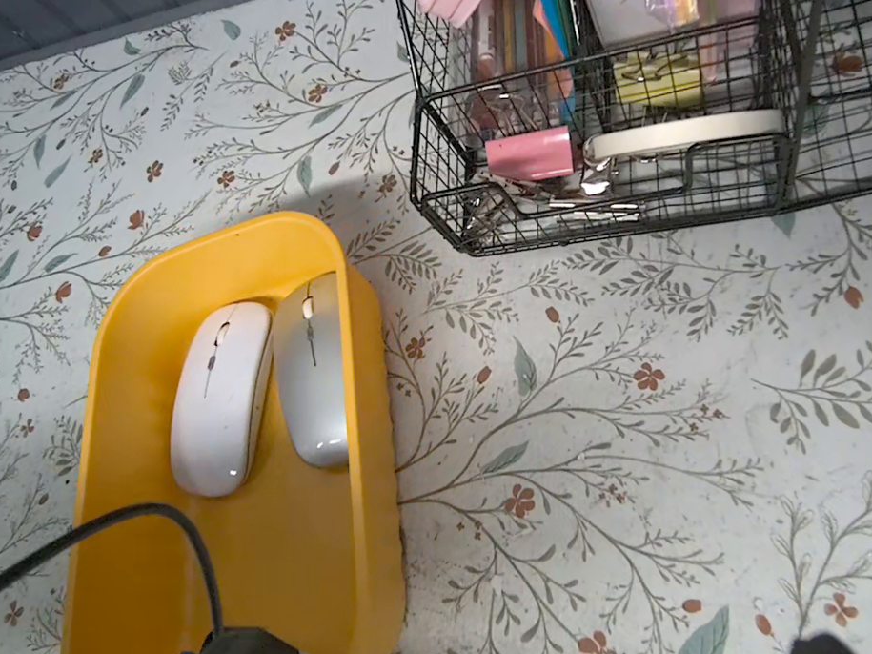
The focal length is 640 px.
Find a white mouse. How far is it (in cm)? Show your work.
Location: (227, 362)
Endpoints: (178, 389), (261, 406)
Size in the image = √((261 - 178)² + (406 - 389)²) = 85 px
Actual size ≈ 4.8 cm
Distance = focal length · actual size / size in the image = 640 · 4.8 / 85 = 36.1 cm
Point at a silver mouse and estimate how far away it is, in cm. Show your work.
Location: (309, 318)
Endpoints: (305, 284), (313, 465)
Size in the image = √((313 - 305)² + (465 - 284)²) = 181 px
Actual size ≈ 9.9 cm
Distance = focal length · actual size / size in the image = 640 · 9.9 / 181 = 35.0 cm
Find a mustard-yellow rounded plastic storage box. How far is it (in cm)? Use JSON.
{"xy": [303, 541], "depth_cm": 36.7}
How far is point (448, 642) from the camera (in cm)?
32.6
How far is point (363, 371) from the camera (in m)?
0.336
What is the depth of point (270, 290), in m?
0.407
